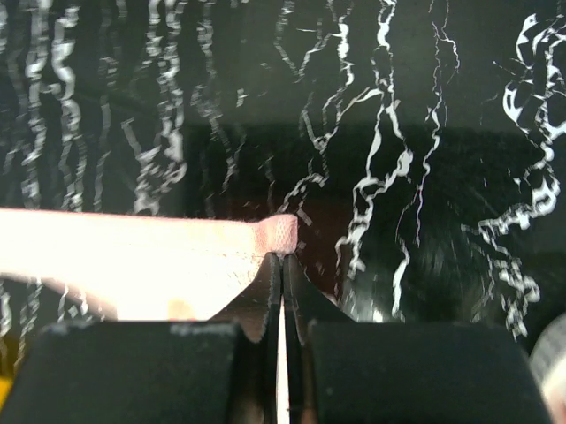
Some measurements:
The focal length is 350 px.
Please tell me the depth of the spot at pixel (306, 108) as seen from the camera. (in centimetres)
30.7 cm
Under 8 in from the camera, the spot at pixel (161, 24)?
No
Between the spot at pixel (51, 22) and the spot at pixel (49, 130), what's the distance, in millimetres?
118 mm
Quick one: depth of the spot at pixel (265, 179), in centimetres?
32.3 cm
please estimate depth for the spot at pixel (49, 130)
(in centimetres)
39.2 cm
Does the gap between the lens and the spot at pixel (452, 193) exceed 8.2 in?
Yes
